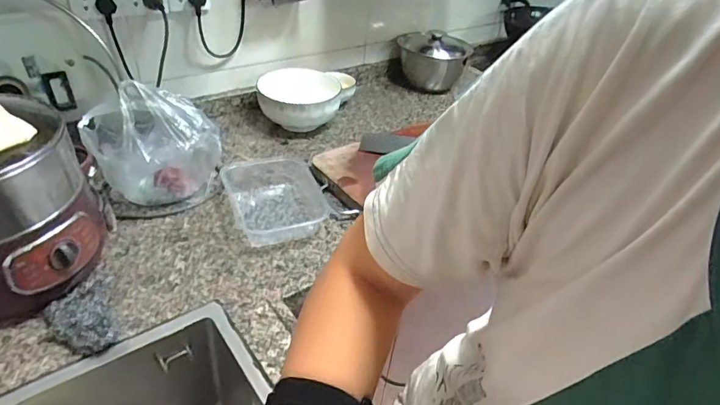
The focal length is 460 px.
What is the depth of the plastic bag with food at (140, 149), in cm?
77.6
